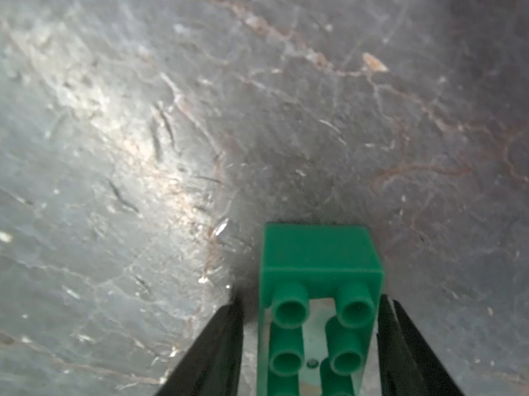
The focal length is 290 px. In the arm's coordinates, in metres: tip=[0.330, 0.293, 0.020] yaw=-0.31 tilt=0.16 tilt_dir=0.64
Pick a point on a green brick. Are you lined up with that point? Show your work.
Green brick: pixel (317, 318)
Spot straight below the gripper: (306, 330)
Error right in the picture ~ 0.002 m
Error up in the picture ~ 0.016 m
Picture right, in the arm's axes = (cos(yaw), sin(yaw)) = (cos(-0.31), sin(-0.31)) = (0.952, -0.305)
Picture up, in the arm's axes = (-sin(yaw), cos(yaw)) = (0.305, 0.952)
Move = error right * picture right + error up * picture up = 0.002 * (0.952, -0.305) + 0.016 * (0.305, 0.952) = (0.007, 0.015) m
New position = tip + move = (0.330, 0.293) + (0.007, 0.015) = (0.337, 0.308) m
Distance to move = sqrt(0.007**2 + 0.015**2) = 0.017 m
Lined up (within 0.02 m)? 0.017 < 0.02, so yes
